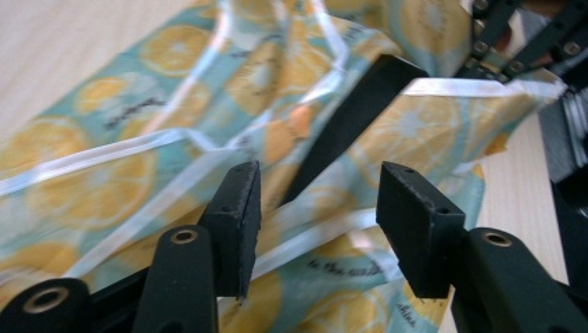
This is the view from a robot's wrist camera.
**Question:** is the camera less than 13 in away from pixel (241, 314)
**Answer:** yes

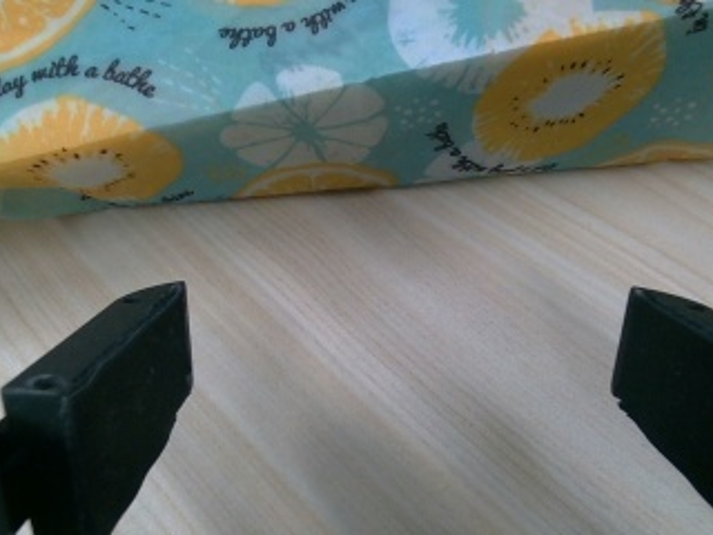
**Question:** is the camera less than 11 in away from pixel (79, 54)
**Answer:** yes

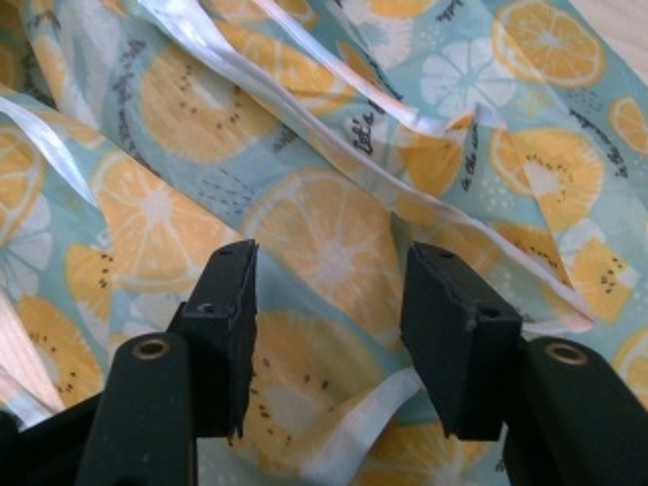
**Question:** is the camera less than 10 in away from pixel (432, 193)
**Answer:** yes

